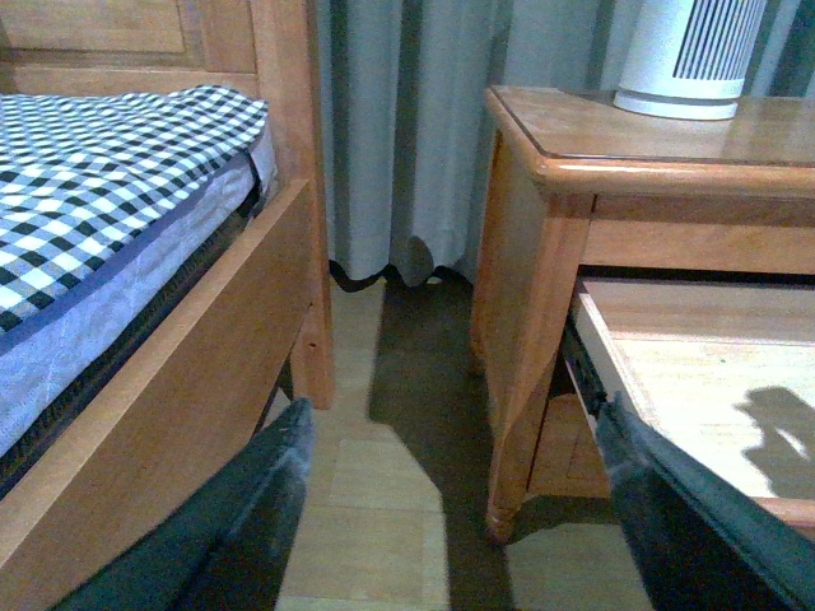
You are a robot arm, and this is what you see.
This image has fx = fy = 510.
1. Is the drawer at (711, 362) to the gripper's left or to its right?
right
2. By how much should the gripper move forward to bring its tips level with the drawer at (711, 362), in centimeters?
22.4
